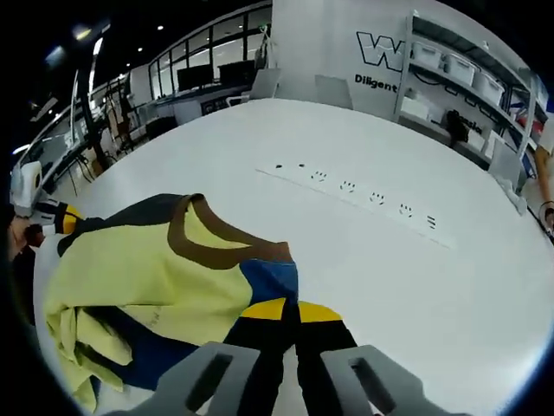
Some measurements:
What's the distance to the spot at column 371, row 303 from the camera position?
Around 0.12 meters

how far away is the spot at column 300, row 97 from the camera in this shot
Around 1.94 meters

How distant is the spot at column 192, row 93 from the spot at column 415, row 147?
Around 2.53 meters

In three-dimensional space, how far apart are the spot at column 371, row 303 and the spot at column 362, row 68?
Around 2.45 meters

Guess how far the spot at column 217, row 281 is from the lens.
Around 0.12 meters

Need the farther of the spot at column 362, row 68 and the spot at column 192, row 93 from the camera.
The spot at column 192, row 93

